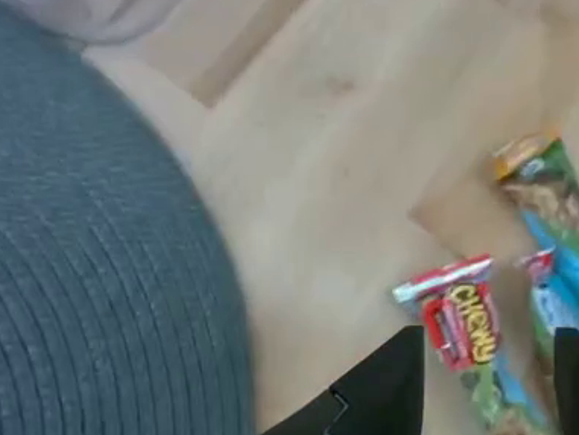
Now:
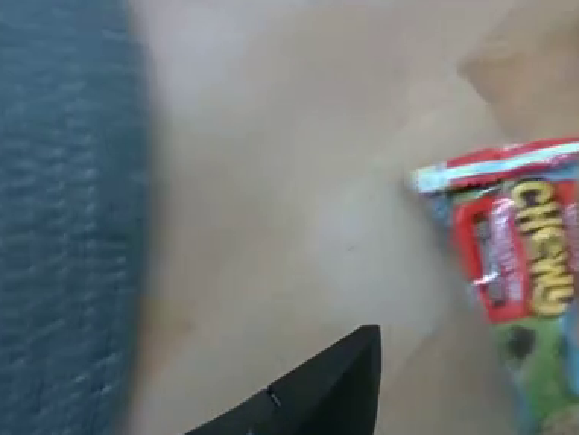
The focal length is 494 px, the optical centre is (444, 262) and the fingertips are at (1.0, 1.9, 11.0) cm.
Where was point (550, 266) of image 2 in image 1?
[481, 333]
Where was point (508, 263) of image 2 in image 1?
[457, 335]
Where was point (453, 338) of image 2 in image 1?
[432, 382]
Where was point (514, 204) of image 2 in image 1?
[455, 300]
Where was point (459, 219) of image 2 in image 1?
[425, 313]
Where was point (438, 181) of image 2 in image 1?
[409, 294]
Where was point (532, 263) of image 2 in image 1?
[470, 333]
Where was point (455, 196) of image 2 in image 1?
[420, 300]
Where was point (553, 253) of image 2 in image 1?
[481, 325]
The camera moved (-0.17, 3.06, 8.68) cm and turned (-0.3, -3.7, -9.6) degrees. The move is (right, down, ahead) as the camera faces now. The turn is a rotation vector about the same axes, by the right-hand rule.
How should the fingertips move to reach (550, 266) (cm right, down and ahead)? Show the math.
Match in image 1: (481, 333)
Lens distortion: small
With the camera's turn undone = (481, 333) rotated by (0.3, 3.7, 9.6) degrees = (501, 339)
Parallax in y = 339 - 266 = 73 px
Pixels from centre = 339 - 262 = 77 px
Depth = (focal length × move down - pixels from centre × move ahead) / parallax = (494 × 3.06 - 77 × 8.68) / 73 = (1511.64 - 668.36) / 73 = 843.28 / 73 = 11.6 cm
Right of the camera = (x - centre x) × depth / focal length = (550 - 444) × 11.6 / 494 = 2.5 cm
Down from the camera = (y - centre y) × depth / focal length = (266 - 262) × 11.6 / 494 = 0.1 cm
Offset = (right, down, depth) - fingertips = (2.5, 0.1, 11.6) - (1.0, 1.9, 11.0) = (1.5, -1.8, 0.6) cm
Between the fingers? maybe
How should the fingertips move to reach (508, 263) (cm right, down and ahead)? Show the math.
Match in image 1: (457, 335)
Lens distortion: small
With the camera's turn undone = (457, 335) rotated by (0.3, 3.7, 9.6) degrees = (477, 336)
Parallax in y = 336 - 263 = 73 px
Pixels from centre = 336 - 262 = 74 px
Depth = (focal length × move down - pixels from centre × move ahead) / parallax = (494 × 3.06 - 74 × 8.68) / 73 = (1511.64 - 642.32) / 73 = 869.32 / 73 = 11.9 cm
Right of the camera = (x - centre x) × depth / focal length = (508 - 444) × 11.9 / 494 = 1.5 cm
Down from the camera = (y - centre y) × depth / focal length = (263 - 262) × 11.9 / 494 = 0.0 cm
Offset = (right, down, depth) - fingertips = (1.5, 0.0, 11.9) - (1.0, 1.9, 11.0) = (0.5, -1.9, 0.9) cm
Between the fingers? no
